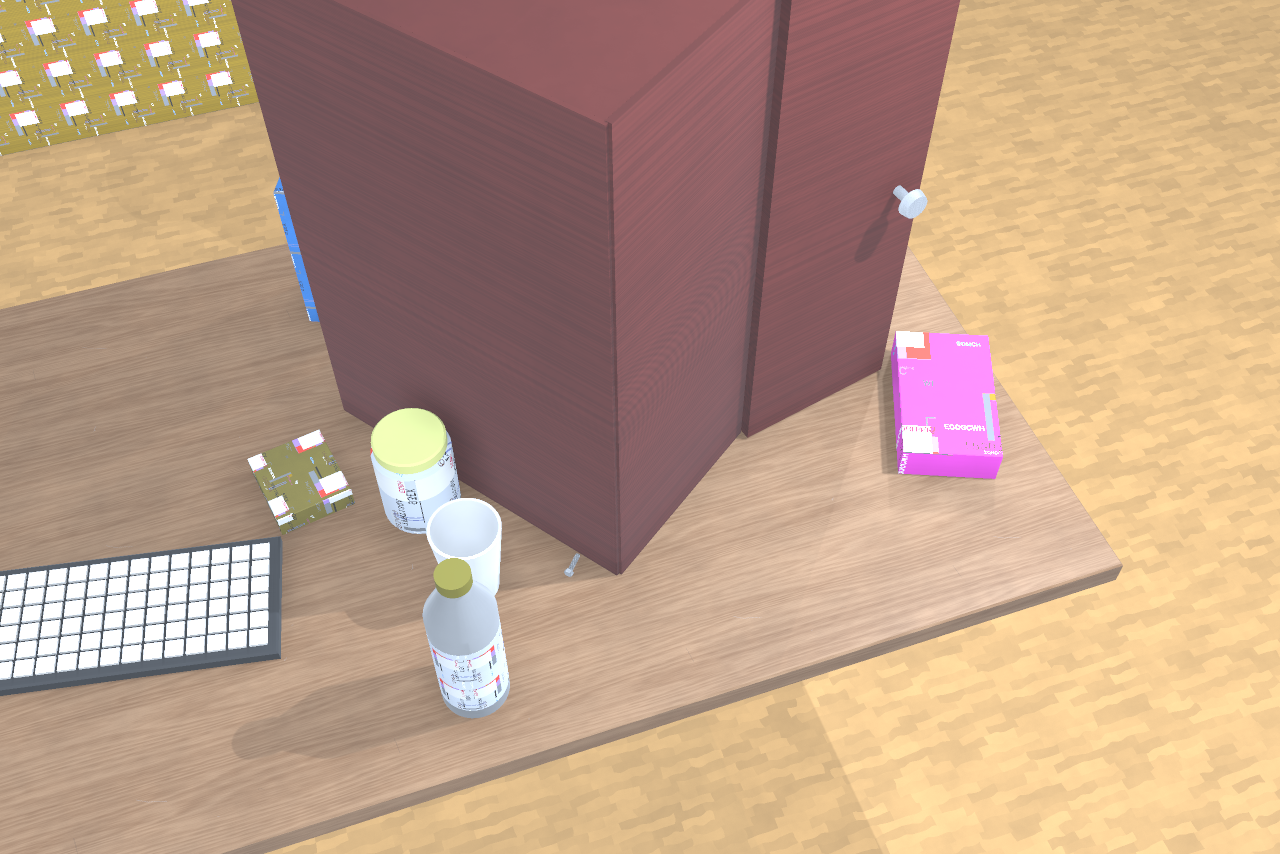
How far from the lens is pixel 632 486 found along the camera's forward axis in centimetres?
120.5

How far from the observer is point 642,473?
3.972 ft

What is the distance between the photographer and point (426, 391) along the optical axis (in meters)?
1.27

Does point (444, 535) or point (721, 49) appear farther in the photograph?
point (444, 535)

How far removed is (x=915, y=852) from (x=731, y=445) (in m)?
0.74

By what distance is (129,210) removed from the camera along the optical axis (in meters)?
2.58

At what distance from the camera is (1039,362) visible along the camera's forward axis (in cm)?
233.9

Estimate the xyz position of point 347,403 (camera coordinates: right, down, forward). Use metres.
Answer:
(-0.306, -0.025, 1.402)

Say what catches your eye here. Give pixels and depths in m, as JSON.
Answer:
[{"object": "box", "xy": [945, 405], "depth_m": 1.373}]

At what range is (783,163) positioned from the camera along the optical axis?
1.11m

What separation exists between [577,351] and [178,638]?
0.48m

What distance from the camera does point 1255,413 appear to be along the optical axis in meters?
2.27

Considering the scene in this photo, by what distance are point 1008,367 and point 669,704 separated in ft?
4.36

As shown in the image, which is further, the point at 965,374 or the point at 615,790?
the point at 615,790

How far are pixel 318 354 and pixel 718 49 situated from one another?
2.262 feet

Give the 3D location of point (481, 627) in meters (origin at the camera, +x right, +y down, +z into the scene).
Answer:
(-0.129, 0.164, 1.095)

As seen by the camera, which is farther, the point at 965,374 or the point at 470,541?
the point at 965,374

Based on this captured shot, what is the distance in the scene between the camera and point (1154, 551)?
209.6cm
